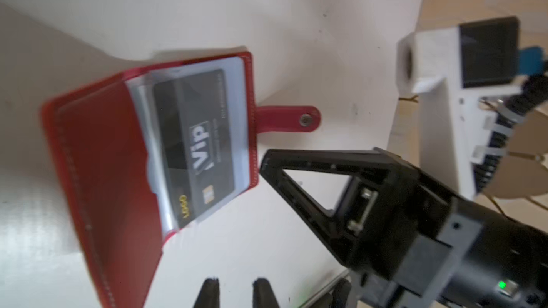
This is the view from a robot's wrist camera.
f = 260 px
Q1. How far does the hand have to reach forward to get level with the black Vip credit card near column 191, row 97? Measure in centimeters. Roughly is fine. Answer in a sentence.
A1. The along-axis distance from the fingertips to the black Vip credit card near column 191, row 97 works out to 9 centimeters.

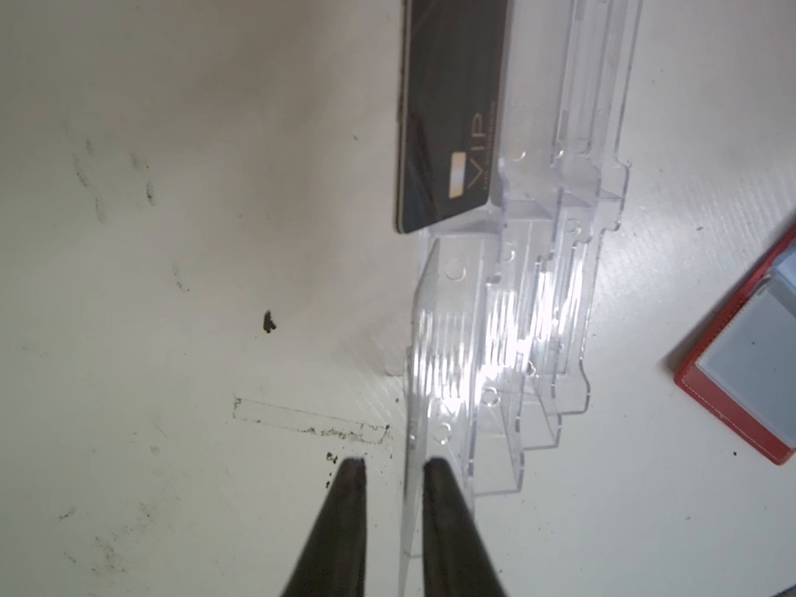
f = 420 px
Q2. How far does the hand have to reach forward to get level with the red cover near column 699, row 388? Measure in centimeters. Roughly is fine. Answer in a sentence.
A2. The along-axis distance from the fingertips to the red cover near column 699, row 388 works out to 11 centimeters.

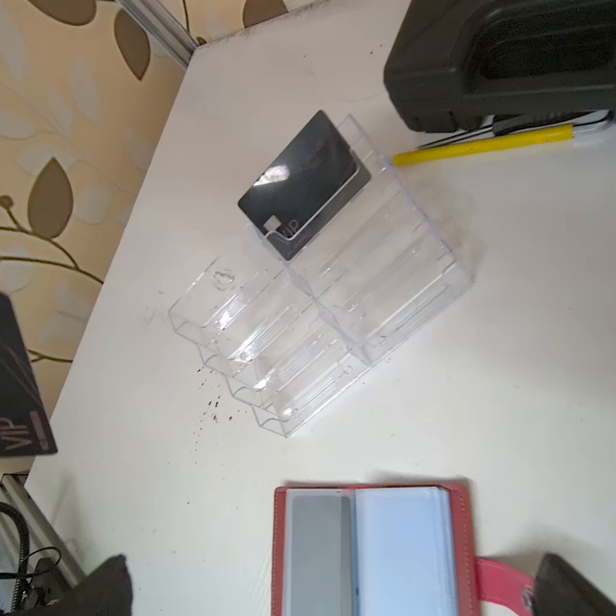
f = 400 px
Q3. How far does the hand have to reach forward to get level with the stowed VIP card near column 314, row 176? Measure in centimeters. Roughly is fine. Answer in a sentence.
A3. The along-axis distance from the fingertips to the stowed VIP card near column 314, row 176 works out to 24 centimeters.

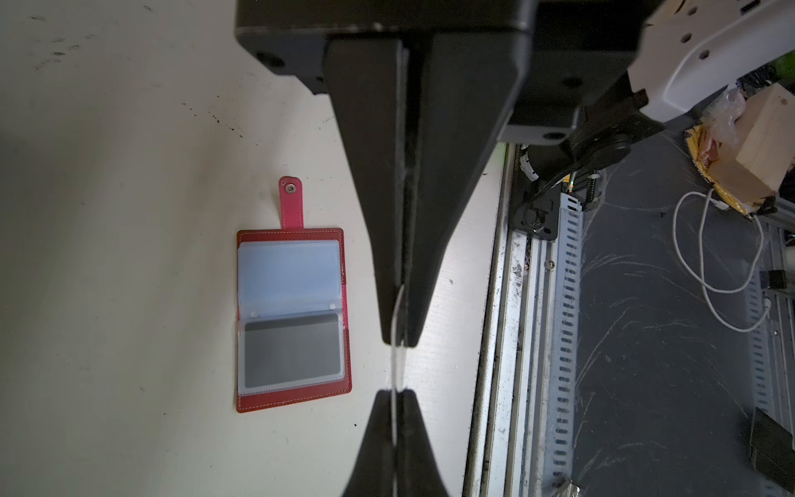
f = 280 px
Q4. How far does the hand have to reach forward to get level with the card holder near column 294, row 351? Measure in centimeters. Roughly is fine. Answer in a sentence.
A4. The along-axis distance from the fingertips to the card holder near column 294, row 351 works out to 14 centimeters.

